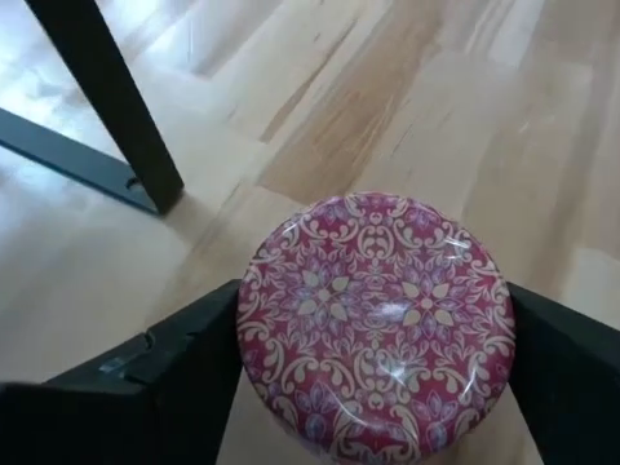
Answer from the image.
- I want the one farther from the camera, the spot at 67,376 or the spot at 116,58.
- The spot at 116,58
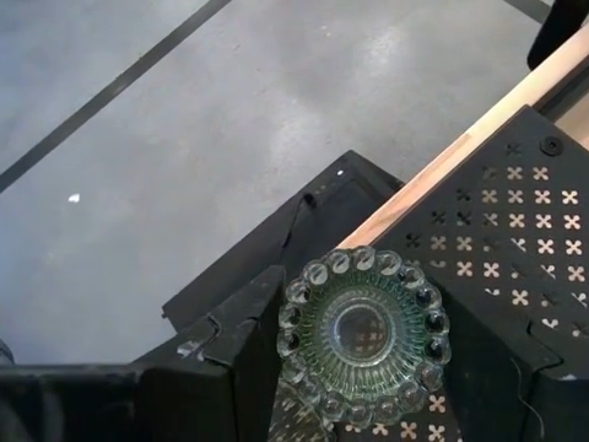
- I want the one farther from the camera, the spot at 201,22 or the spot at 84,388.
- The spot at 201,22
